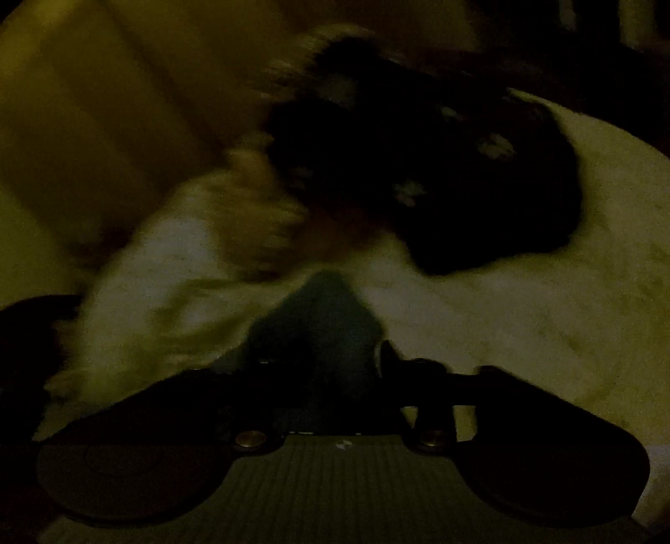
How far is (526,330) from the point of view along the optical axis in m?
0.35

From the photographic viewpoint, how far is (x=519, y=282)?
39.0 cm

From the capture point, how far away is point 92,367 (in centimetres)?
61.3

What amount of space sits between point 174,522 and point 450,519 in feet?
0.14

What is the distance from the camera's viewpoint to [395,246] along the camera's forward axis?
1.764ft

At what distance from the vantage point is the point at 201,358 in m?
0.57

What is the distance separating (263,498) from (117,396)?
2.702 feet

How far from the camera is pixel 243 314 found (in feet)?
1.86

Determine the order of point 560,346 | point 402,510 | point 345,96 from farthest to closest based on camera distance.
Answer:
point 345,96 → point 560,346 → point 402,510

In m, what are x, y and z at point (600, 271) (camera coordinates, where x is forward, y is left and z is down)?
(0.329, -0.367, -0.012)

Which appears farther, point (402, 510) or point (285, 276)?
point (285, 276)

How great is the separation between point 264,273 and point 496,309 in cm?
41.4

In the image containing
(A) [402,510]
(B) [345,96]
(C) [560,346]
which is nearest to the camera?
(A) [402,510]

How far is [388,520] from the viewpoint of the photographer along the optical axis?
0.124ft

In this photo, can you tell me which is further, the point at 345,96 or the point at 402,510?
the point at 345,96

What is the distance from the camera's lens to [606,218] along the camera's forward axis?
1.152 feet

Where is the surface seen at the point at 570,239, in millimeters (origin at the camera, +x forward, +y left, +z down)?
(367, -339, -58)

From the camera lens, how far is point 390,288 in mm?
497

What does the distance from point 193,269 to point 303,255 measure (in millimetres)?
236

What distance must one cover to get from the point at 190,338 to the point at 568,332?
0.65 m

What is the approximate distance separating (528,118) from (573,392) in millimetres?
403

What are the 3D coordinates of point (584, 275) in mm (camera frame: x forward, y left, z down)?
(338, -340, -5)

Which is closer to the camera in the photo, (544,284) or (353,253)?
(544,284)
